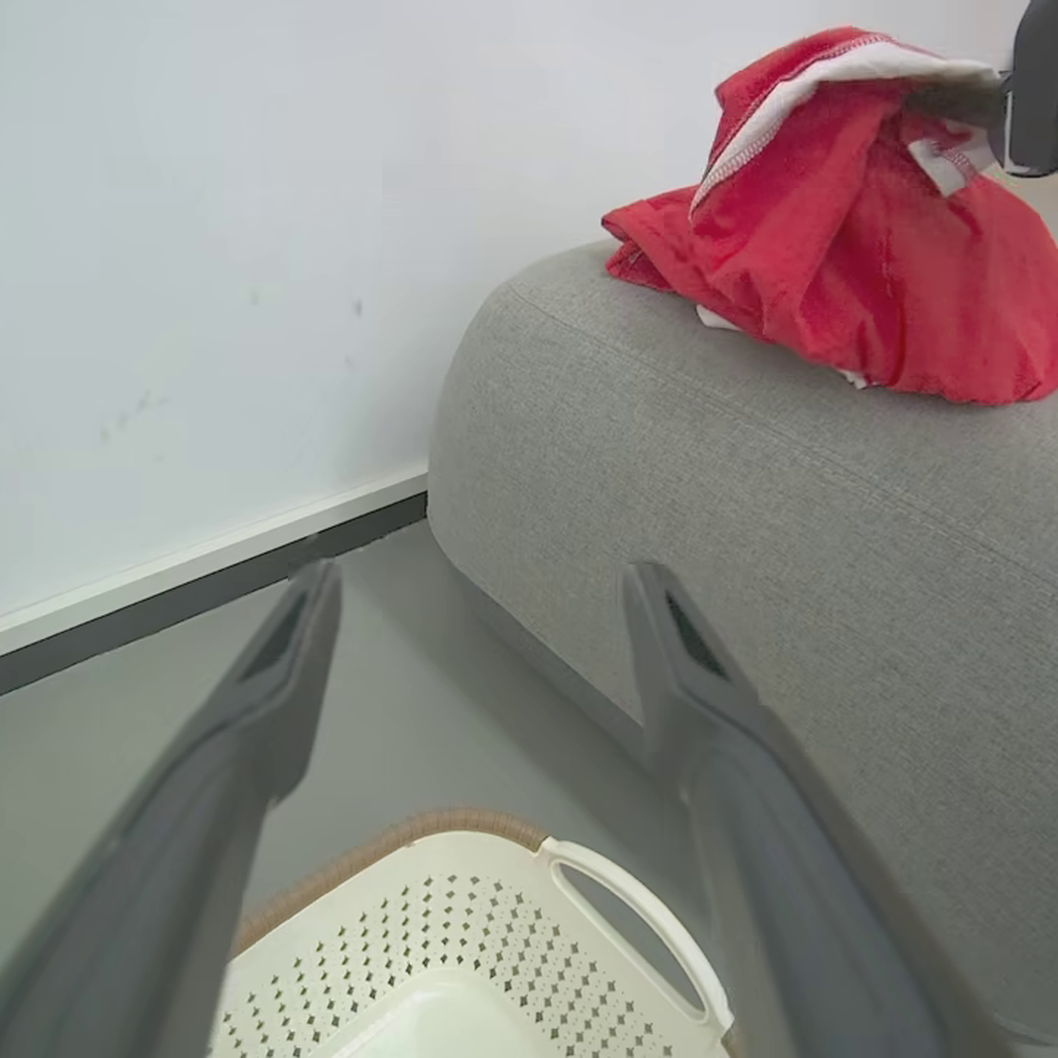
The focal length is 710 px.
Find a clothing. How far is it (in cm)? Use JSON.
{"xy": [858, 278], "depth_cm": 34.9}
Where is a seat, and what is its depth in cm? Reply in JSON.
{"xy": [933, 587], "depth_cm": 32.6}
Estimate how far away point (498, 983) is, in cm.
41.8
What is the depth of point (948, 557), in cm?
32.4
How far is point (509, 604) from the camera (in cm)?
52.6
